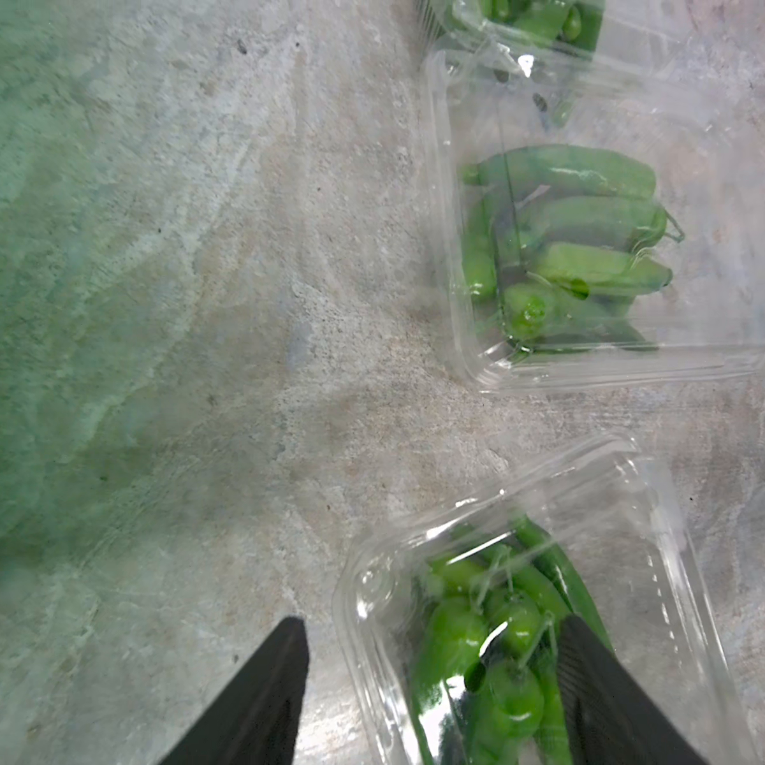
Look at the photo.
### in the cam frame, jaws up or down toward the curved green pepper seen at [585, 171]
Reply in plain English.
To line up on the curved green pepper seen at [585, 171], the camera view shows the gripper should go up.

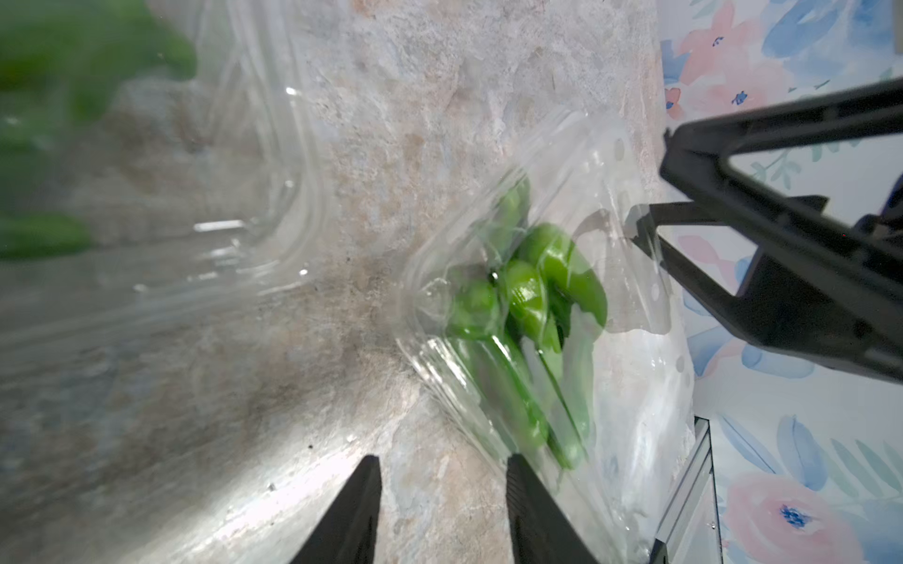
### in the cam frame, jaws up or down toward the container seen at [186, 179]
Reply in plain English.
To line up on the container seen at [186, 179], the camera view shows the gripper should go up.

